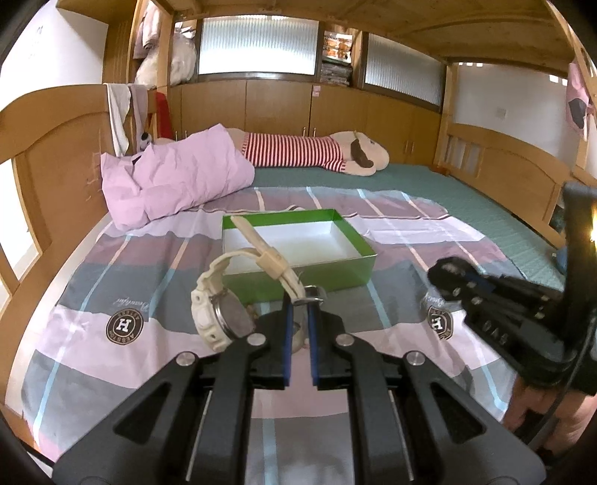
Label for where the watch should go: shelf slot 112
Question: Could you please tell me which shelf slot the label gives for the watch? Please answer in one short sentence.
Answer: The label gives shelf slot 112.

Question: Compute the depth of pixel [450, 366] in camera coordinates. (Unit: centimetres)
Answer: It's about 26.7 centimeters away.

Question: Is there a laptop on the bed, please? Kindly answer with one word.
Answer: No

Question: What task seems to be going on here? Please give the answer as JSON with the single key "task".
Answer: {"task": "moving a watch with a gripper, likely to or from the open box"}

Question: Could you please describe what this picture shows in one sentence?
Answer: A two-jawed gripper holds a pale-strapped watch above a bed with a striped cover, where an open green and white box, a pink pillow and a plush toy are lying.

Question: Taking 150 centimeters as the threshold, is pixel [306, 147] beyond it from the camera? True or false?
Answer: false

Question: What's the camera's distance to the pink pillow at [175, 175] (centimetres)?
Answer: Roughly 62.2 centimeters.

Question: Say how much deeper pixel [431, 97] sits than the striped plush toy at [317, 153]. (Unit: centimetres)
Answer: Depth difference is 18.6 centimeters.

